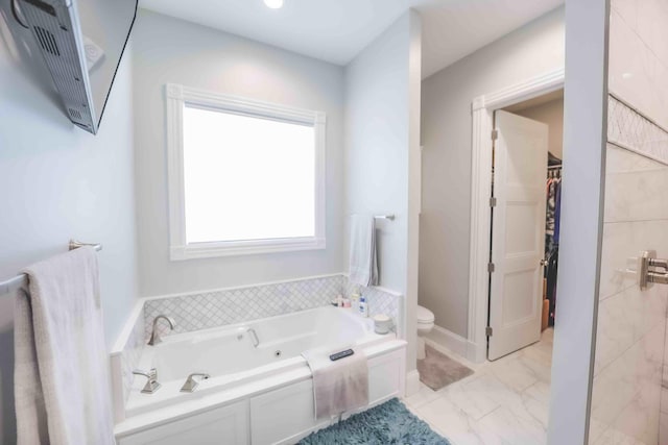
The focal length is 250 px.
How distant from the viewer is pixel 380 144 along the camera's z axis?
209cm

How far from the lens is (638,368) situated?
3.49ft

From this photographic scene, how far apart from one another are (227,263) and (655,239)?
2491 mm

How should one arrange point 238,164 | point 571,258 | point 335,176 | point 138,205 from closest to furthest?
point 571,258, point 138,205, point 238,164, point 335,176

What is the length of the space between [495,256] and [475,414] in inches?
48.8

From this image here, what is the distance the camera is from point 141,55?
1799mm

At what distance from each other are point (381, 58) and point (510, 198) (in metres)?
1.69

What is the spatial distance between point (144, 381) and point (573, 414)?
76.9 inches

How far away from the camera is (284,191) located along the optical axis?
2355 millimetres

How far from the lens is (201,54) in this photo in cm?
197

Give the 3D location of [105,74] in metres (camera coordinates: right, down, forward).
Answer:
(-0.72, -0.47, 0.79)

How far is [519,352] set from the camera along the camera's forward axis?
2.45m

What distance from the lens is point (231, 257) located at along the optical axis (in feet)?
6.97

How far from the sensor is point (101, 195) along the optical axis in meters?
1.16

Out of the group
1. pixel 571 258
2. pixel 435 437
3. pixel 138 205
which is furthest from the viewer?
pixel 138 205

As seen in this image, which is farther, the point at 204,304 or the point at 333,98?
the point at 333,98

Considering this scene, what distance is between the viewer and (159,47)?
1.84 metres

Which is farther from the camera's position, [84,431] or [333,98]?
[333,98]

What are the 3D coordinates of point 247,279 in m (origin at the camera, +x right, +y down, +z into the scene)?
(-0.74, 0.50, 2.18)

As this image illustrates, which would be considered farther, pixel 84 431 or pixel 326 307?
pixel 326 307

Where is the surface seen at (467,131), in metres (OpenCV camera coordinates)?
(1.24, -0.85, 2.36)

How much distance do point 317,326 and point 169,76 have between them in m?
2.38

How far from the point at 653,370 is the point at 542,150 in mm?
2040
